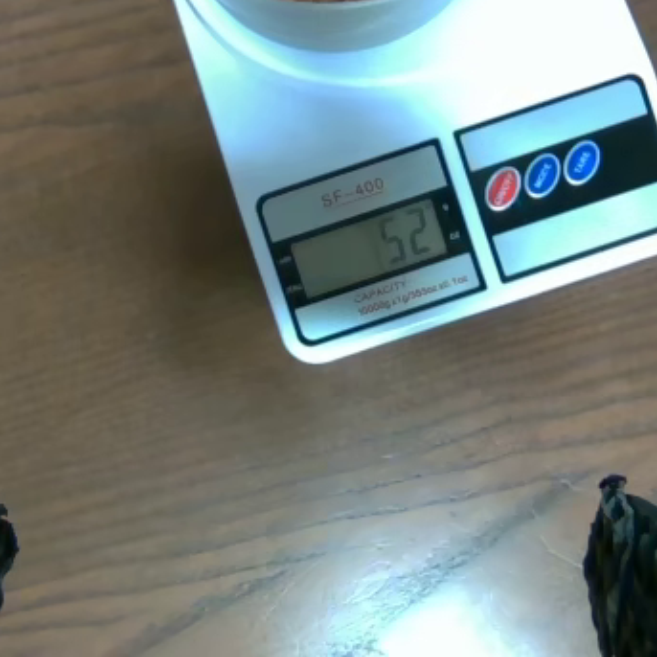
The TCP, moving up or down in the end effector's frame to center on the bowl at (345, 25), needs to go 68 mm up.
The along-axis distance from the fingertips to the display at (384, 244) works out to 135 mm.
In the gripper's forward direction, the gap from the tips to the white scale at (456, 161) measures 147 mm.
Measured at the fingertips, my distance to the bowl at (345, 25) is 150 mm.
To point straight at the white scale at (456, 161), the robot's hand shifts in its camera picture up.
